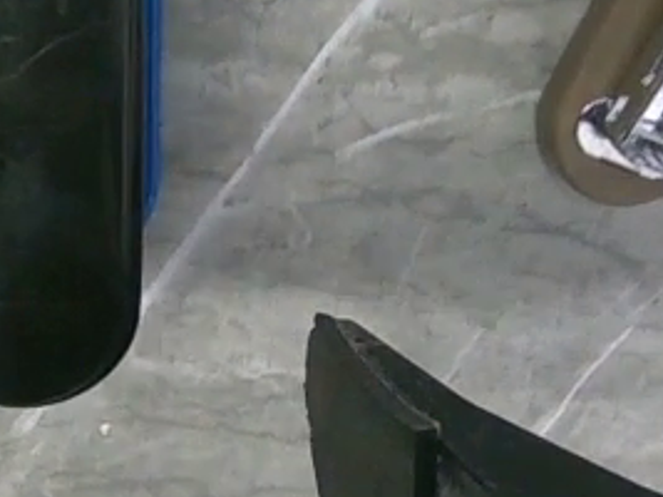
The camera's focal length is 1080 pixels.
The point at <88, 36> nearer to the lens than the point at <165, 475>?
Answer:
Yes.
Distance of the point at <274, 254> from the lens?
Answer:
0.187 m.
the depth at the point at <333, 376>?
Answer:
0.130 m.
